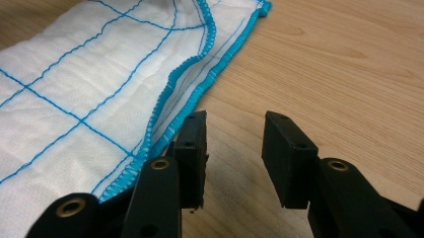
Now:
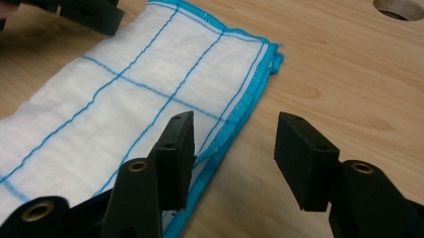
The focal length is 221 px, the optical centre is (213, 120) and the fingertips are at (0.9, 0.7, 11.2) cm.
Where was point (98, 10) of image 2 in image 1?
out of view
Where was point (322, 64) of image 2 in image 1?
[306, 10]
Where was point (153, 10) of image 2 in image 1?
out of view
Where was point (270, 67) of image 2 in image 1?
[259, 9]
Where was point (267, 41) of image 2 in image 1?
out of view
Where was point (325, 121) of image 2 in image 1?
[307, 51]
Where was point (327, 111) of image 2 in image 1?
[309, 45]
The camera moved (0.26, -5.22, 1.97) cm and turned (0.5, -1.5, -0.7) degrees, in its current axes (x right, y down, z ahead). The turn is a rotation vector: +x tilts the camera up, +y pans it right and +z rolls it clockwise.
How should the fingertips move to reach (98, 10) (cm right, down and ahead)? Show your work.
In image 1: out of view, so can't triangulate
Depth ~ 17.1 cm
Right of the camera = (x - centre x) * depth / focal length = (98 - 213) * 17.1 / 221 = -8.9 cm
Down from the camera = (y - centre y) * depth / focal length = (10 - 120) * 17.1 / 221 = -8.5 cm
From the fingertips = (right, down, depth) - fingertips = (-8.9, -8.5, 17.1) - (0.9, 0.7, 11.2) = (-9.8, -9.2, 5.9) cm
Between the fingers? no
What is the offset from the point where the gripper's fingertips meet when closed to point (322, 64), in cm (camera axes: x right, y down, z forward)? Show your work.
In image 1: (306, 10)
Lens distortion: small
Without the rotation = (306, 10) rotated by (-0.5, 1.5, 0.7) degrees = (314, 12)
Shift in y = 12 - 64 = -52 px
Pixels from centre = 12 - 120 = -108 px
Depth = (focal length * move down - pixels from centre * move ahead) / shift = (221 * (-5.22) - (-108) * 1.97) / (-52) = (-1153.62 - (-212.76)) / (-52) = -940.86 / (-52) = 18.1 cm
Right of the camera = (x - centre x) * depth / focal length = (322 - 213) * 18.1 / 221 = 8.9 cm
Down from the camera = (y - centre y) * depth / focal length = (64 - 120) * 18.1 / 221 = -4.6 cm
From the fingertips = (right, down, depth) - fingertips = (8.9, -4.6, 18.1) - (0.9, 0.7, 11.2) = (8.0, -5.3, 6.9) cm
Between the fingers? no
